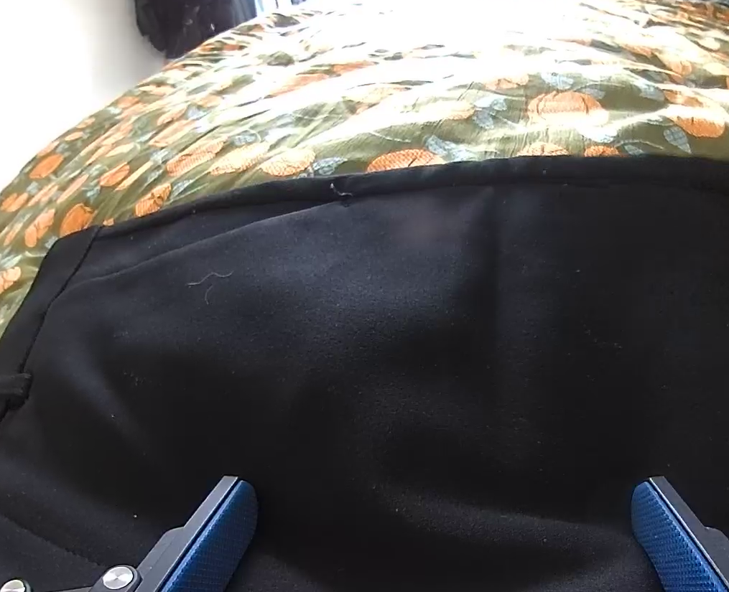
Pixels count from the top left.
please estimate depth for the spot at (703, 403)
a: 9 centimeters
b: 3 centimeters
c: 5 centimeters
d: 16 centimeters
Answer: a
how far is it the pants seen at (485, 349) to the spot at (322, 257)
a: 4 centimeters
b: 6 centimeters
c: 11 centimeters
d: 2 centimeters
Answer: b
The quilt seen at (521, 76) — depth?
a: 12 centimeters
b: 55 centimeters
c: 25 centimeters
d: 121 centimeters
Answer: c
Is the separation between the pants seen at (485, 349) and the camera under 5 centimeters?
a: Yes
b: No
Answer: b
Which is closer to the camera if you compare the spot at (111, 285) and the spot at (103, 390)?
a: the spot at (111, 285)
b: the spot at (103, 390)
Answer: b
